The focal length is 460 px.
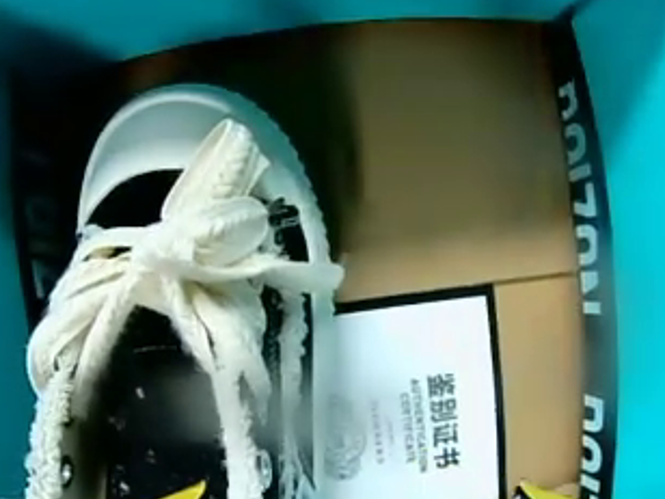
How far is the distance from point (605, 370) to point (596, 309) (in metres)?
0.029

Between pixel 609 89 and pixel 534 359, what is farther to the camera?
pixel 534 359

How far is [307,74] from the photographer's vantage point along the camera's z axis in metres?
0.209

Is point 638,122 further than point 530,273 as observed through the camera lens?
No

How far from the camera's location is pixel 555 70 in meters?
0.206

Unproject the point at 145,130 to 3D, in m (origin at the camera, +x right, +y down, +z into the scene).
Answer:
(-0.065, -0.044, 0.148)

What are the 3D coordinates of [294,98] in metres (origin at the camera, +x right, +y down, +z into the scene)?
(-0.018, -0.072, 0.208)

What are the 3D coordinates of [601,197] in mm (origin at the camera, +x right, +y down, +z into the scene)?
(120, -28, 182)

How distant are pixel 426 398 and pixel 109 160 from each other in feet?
0.555

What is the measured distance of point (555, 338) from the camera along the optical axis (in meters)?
0.203

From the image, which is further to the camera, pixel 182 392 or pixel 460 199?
pixel 460 199

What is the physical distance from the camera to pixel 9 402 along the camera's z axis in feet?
0.441

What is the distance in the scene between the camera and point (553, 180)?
20.8cm

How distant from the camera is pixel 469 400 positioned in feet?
0.659

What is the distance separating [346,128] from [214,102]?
7.2cm

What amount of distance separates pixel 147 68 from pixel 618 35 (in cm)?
21.8

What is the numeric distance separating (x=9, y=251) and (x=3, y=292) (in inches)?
0.71

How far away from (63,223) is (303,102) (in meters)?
0.129

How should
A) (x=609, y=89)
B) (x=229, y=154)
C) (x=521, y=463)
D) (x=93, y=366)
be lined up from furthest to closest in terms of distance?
1. (x=521, y=463)
2. (x=609, y=89)
3. (x=229, y=154)
4. (x=93, y=366)

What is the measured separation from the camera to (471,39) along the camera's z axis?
21.2 centimetres

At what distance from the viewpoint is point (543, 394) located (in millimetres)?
201

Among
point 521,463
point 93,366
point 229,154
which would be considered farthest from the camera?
point 521,463

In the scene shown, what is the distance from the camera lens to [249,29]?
0.199 m
